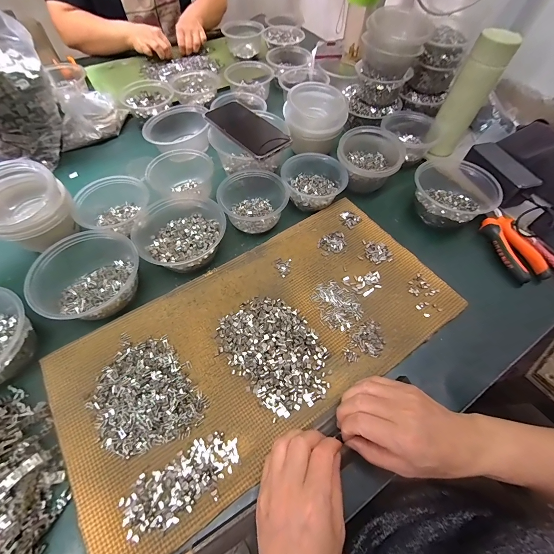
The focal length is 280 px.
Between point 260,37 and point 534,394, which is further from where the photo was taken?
point 260,37

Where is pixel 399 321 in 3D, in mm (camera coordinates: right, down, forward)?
(172, 62, 388)

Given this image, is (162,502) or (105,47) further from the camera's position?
(105,47)

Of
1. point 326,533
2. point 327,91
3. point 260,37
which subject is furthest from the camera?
point 260,37

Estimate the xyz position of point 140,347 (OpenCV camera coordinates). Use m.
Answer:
(-0.177, 0.092, 0.358)

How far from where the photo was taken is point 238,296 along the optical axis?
410 mm

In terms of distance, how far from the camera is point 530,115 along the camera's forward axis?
0.583m

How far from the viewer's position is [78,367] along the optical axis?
0.350 meters

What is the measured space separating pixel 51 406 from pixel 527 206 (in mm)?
780

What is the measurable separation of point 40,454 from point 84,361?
10.0 centimetres

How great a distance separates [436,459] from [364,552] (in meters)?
0.152

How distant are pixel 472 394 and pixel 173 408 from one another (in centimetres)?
36.3

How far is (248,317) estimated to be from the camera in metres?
0.380

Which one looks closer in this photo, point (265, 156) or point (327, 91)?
point (265, 156)

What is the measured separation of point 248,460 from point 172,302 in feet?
0.739

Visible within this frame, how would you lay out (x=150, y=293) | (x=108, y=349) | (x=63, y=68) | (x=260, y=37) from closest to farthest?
(x=108, y=349) < (x=150, y=293) < (x=63, y=68) < (x=260, y=37)

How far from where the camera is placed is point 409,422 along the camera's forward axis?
0.259 meters

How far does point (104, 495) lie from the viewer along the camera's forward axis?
28.0 centimetres

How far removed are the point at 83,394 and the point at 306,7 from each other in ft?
4.337

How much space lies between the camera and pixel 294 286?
0.417 m

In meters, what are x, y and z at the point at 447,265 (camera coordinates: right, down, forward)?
(0.354, -0.025, 0.573)

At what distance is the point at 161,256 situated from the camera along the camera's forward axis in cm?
41.7

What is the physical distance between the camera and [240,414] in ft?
1.059
